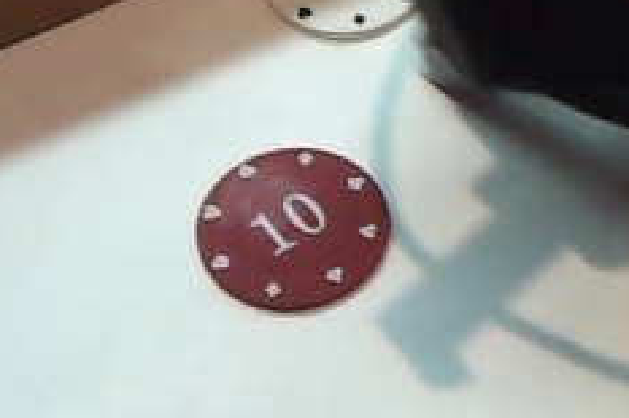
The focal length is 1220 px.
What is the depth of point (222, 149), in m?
0.257
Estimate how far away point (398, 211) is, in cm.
24.9
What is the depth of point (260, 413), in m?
0.226
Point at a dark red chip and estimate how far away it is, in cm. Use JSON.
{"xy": [292, 225], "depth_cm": 24.5}
